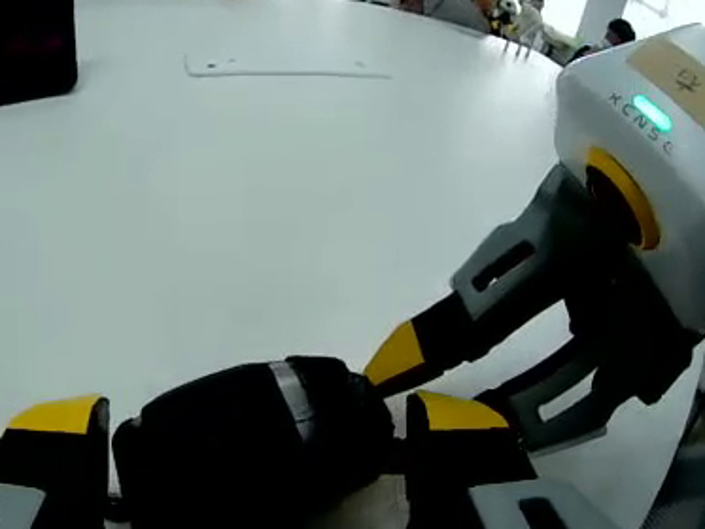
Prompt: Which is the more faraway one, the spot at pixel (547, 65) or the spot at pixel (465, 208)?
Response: the spot at pixel (547, 65)

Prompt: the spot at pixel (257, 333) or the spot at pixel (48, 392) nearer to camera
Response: the spot at pixel (48, 392)

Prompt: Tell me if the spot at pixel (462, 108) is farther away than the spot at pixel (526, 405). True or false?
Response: true

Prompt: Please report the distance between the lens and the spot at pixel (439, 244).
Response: 31.2 centimetres

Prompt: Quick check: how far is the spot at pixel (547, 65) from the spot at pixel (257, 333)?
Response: 177.3 centimetres

